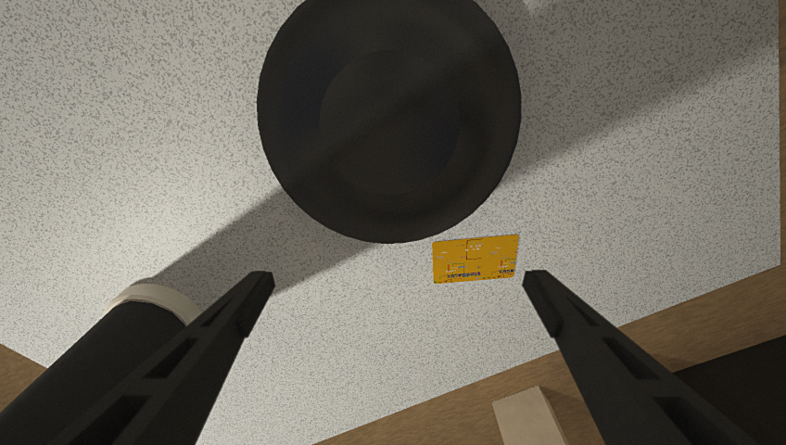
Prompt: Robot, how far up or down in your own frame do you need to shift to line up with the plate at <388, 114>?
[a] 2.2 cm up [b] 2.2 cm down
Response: a

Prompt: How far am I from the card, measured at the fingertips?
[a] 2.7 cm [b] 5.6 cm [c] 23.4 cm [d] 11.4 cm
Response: c

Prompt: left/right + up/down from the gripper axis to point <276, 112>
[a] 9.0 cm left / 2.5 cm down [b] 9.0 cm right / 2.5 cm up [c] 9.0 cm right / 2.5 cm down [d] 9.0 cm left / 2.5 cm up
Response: d

